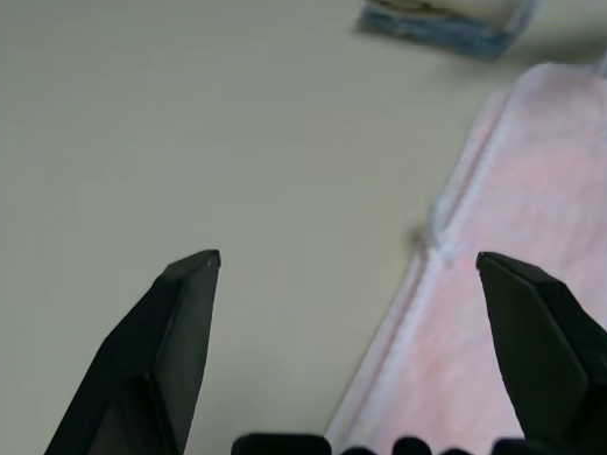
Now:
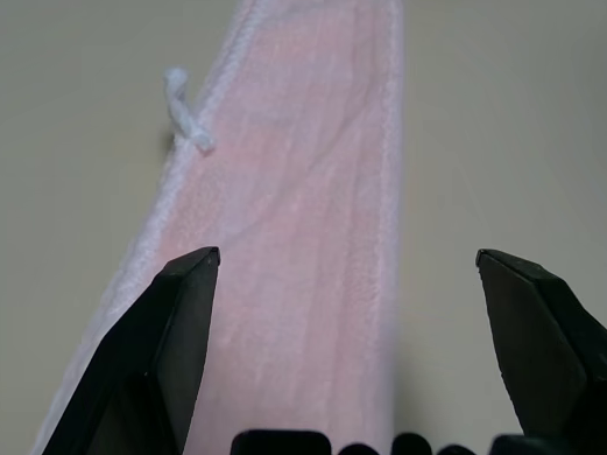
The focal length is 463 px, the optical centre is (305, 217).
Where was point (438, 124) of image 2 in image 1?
out of view
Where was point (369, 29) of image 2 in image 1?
[603, 171]
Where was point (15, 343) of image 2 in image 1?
[305, 376]
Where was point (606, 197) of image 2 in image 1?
out of view
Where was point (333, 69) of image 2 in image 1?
[565, 209]
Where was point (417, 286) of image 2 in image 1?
out of view
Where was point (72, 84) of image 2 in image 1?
[346, 174]
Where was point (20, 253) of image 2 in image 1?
[308, 308]
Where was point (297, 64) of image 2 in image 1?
[532, 197]
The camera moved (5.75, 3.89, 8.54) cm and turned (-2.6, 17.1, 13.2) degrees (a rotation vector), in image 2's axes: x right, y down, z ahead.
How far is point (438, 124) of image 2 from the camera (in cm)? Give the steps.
In image 1: out of view, so can't triangulate
Estimated depth ≈ 26.6 cm
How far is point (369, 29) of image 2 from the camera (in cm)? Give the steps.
In image 1: (603, 171)
Lens distortion: small
Without the rotation = (603, 171) rotated by (2.6, -17.1, -13.2) degrees = (420, 112)
Disparity in y = 112 - 29 = 83 px
Pixels from centre = 112 - 217 = -105 px
Depth = (focal length · move down - pixels from centre · move ahead) / disparity = (463 · 3.89 - (-105) · 8.54) / 83 = (1801.07 - (-896.7)) / 83 = 2697.77 / 83 = 32.5 cm
